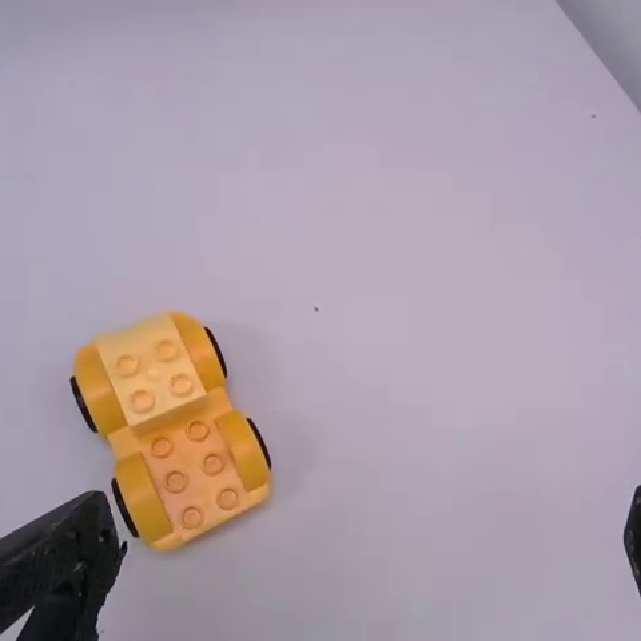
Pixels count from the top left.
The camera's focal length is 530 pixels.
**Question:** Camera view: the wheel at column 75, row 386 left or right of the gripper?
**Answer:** Left, I think.

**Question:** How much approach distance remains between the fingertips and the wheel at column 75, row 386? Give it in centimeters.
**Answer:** Still 11.1 centimeters.

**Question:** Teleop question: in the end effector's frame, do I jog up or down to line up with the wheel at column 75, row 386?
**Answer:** You'd move down.

